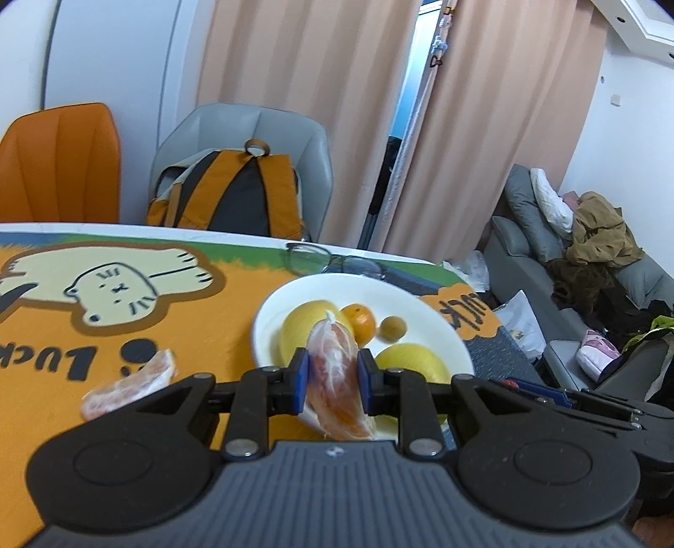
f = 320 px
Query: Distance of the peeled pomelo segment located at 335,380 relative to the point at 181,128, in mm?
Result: About 792 mm apart.
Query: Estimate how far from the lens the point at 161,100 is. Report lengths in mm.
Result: Its depth is about 746 mm.
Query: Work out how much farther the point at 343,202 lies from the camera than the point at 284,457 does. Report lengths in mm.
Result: It's 1545 mm deeper.
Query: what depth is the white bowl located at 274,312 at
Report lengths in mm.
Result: It's about 276 mm away.
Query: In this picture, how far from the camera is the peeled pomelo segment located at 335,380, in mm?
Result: The peeled pomelo segment located at 335,380 sits about 134 mm away.
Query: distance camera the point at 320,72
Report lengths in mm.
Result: 1195 mm or so.
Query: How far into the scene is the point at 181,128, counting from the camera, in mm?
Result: That's 667 mm.
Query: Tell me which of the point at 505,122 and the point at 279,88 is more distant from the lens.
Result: The point at 505,122 is the more distant one.
